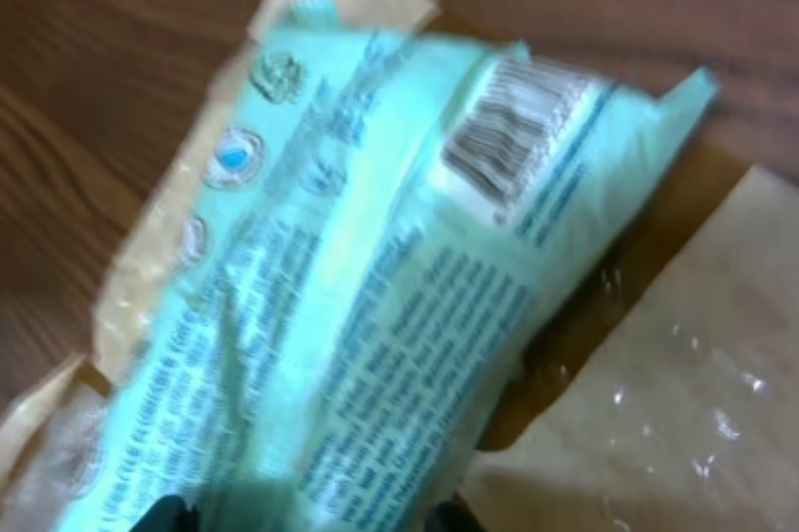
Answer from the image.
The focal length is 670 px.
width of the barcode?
1.3 cm

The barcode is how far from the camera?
9.9 cm

